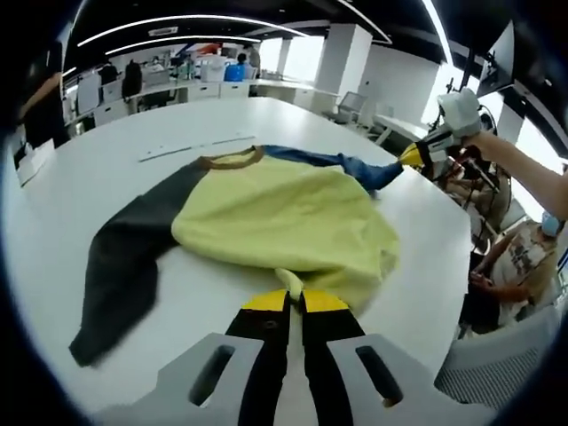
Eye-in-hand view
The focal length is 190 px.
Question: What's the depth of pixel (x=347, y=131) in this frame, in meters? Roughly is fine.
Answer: 0.68 m

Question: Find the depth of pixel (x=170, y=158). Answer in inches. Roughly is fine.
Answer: 12 in

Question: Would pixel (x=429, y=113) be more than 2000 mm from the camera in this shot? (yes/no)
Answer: Yes

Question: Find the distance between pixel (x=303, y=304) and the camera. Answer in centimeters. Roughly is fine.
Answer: 9 cm

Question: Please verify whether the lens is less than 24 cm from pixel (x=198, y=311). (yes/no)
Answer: Yes

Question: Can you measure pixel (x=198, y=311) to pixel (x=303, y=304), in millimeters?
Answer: 109 mm

